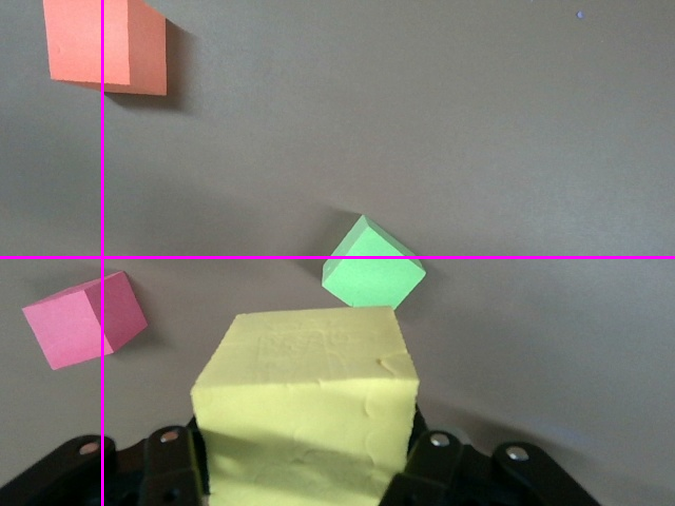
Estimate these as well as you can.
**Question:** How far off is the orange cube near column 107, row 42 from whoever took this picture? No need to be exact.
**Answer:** 29 cm

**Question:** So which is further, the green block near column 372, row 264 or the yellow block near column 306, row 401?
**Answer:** The green block

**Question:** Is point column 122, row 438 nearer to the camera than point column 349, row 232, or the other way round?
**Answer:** Point column 349, row 232

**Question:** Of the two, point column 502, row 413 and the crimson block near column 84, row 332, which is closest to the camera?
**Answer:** The crimson block near column 84, row 332

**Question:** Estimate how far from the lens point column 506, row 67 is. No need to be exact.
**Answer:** 33 cm

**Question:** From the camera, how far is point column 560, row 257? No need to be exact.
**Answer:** 37 cm

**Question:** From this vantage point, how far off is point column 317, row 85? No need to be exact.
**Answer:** 34 cm

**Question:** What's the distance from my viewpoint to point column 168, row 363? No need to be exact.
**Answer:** 41 cm

